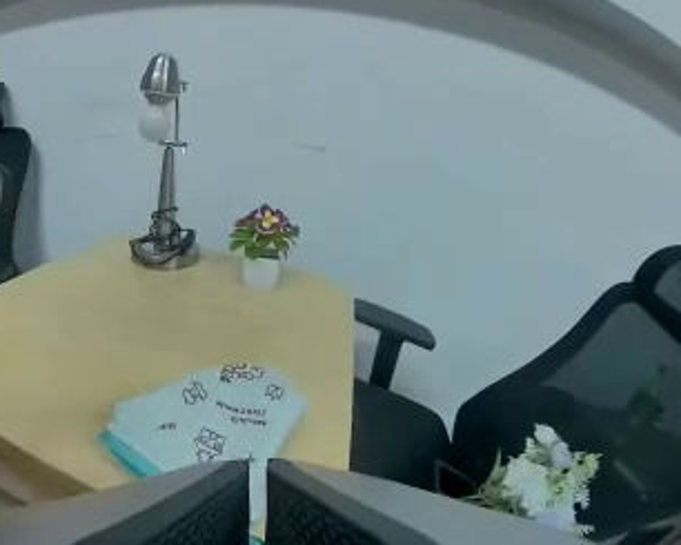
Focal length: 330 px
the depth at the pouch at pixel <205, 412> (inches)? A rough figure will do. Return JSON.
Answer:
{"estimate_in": 10}
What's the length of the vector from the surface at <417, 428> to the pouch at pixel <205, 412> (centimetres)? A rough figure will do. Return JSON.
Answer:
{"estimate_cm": 66}
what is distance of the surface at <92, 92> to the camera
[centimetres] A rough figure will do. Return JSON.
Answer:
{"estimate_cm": 74}
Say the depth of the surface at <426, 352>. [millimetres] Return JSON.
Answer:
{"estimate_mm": 1052}
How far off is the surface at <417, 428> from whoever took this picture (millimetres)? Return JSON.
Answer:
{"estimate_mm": 789}
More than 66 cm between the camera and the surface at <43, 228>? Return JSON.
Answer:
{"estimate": true}
